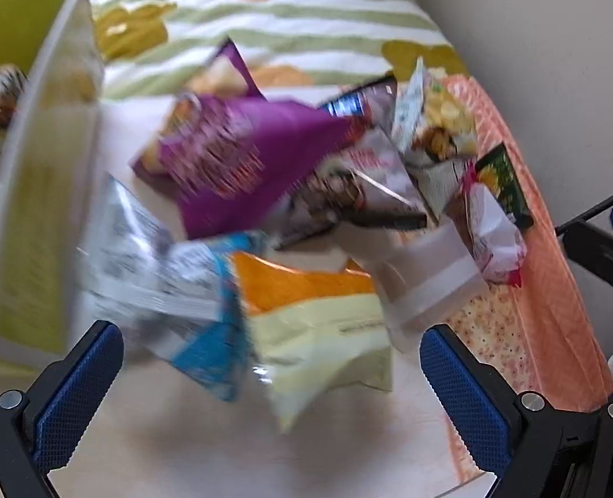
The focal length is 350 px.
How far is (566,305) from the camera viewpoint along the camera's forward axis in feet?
0.78

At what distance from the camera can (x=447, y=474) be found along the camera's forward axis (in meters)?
0.20

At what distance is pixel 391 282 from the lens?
0.26 meters

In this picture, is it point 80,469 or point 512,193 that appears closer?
point 80,469

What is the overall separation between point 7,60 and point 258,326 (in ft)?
1.01

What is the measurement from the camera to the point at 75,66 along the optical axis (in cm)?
17.6

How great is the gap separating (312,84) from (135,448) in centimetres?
54.7

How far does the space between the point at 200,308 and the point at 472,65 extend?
3.010 feet

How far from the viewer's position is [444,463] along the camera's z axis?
208 millimetres

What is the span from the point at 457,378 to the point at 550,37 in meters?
0.82

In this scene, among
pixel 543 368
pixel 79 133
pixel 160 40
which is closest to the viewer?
pixel 79 133

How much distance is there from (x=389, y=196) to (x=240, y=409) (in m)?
0.16

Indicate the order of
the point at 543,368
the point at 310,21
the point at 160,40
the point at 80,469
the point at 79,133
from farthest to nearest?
the point at 310,21 > the point at 160,40 > the point at 543,368 > the point at 79,133 > the point at 80,469

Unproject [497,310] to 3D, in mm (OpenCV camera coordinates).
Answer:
(165, 55, 271)

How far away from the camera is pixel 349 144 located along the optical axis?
0.691ft

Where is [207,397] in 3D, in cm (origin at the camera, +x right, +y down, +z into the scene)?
(-5.8, 9.0, 19.5)

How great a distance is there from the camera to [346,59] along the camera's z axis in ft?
1.92

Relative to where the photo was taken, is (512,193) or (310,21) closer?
(512,193)

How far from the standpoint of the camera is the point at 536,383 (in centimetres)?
25.1

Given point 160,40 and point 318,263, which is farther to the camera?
point 160,40

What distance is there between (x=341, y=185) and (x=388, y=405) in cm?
14.7

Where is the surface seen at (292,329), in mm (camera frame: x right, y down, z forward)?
(-6, 37, 162)

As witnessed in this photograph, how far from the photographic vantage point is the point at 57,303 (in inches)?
6.32
